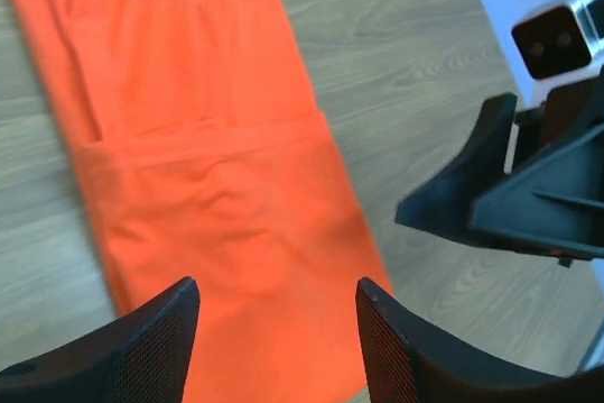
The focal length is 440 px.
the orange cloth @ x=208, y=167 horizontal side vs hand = Left
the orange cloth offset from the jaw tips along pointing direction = 12.0 cm
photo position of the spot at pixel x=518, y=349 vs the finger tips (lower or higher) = Lower
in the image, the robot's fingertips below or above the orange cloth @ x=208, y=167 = Below
